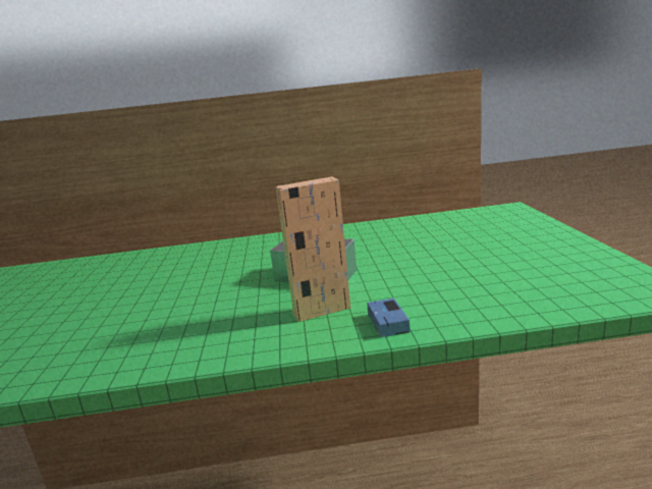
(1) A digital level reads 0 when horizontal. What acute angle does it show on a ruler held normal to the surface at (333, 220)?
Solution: 0 degrees
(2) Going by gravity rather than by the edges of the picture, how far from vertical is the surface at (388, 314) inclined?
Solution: 90 degrees
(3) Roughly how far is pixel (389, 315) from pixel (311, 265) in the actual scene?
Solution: 120 mm
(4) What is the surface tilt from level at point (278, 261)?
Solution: 90 degrees
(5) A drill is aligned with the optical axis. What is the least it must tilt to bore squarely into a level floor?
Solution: 71 degrees
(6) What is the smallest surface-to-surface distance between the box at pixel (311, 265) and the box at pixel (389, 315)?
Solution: 31 mm
